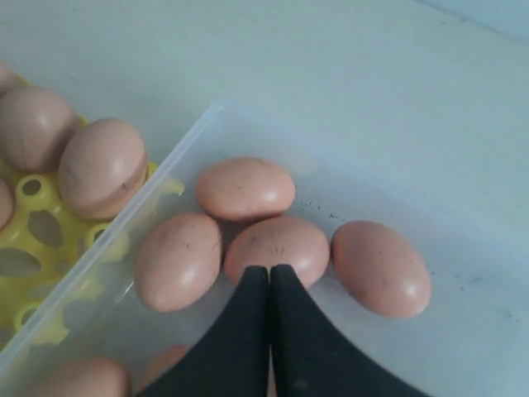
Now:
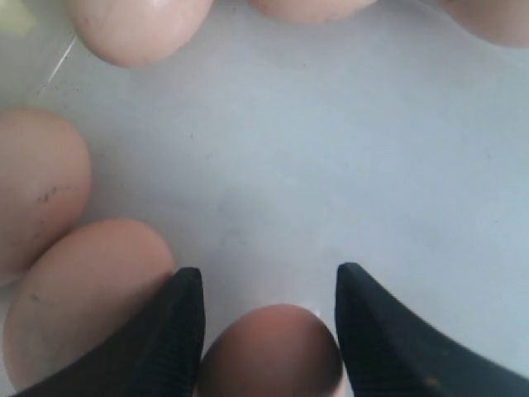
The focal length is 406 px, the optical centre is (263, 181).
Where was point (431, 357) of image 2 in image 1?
on the gripper
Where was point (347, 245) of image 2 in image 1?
out of view
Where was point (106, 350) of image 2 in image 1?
on the gripper
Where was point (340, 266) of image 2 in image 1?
on the gripper
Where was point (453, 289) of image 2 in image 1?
out of view
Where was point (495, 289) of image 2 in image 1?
out of view
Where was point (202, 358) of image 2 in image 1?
on the gripper
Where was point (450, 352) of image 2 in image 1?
on the gripper
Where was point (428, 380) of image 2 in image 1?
on the gripper
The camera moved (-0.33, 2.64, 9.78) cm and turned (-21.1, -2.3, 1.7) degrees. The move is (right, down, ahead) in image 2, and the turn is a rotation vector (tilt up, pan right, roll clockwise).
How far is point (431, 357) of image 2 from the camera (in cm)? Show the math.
Same point in image 1: it moves with the camera, so can't triangulate
Estimated depth ≈ 7.1 cm
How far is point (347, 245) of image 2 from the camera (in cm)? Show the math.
Same point in image 1: out of view, so can't triangulate
Estimated depth ≈ 14.8 cm
